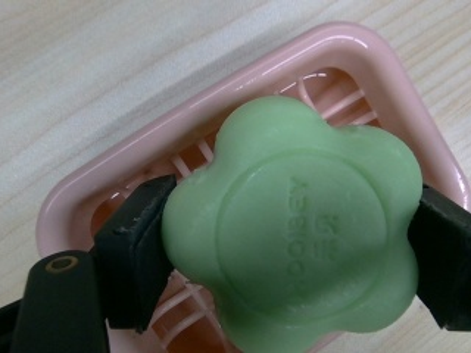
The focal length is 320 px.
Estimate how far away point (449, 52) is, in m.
0.136
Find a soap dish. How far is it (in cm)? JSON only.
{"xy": [334, 69], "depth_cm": 11.2}
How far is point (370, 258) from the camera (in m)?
0.073
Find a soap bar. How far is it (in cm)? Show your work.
Position in the image: (286, 219)
Edge pixels: (164, 219), (405, 231)
Span in pixels = sqrt((405 - 164)^2 + (231 - 219)^2) = 241 px
Real span ≈ 5.8 cm
Depth = focal length * real span / span in pixels = 320 * 5.8 / 241 = 7.7 cm
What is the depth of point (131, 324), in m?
0.070
